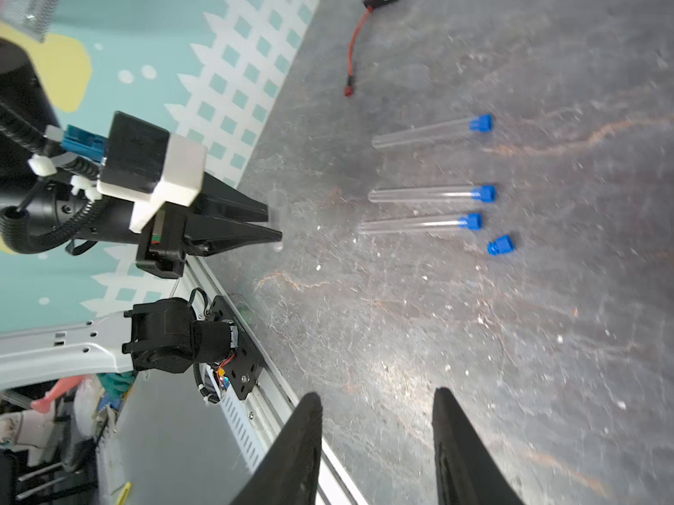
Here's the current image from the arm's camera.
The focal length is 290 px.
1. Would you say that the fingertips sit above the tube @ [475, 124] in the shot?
No.
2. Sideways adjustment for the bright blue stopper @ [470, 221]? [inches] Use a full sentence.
The sideways correction needed to align the end effector with the bright blue stopper @ [470, 221] is 4 in right.
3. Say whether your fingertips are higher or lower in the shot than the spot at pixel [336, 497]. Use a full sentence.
The fingertips are higher in the shot.
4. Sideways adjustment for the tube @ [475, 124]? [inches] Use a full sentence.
The sideways correction needed to align the end effector with the tube @ [475, 124] is 4 in right.
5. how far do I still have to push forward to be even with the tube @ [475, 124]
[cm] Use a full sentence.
Projected onto the approach axis, the distance from the fingertips to the tube @ [475, 124] comes to 28 cm.
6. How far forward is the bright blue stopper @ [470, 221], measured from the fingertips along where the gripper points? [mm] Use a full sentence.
The bright blue stopper @ [470, 221] lies ahead of the gripper tips, along the gripper axis, by 215 mm.
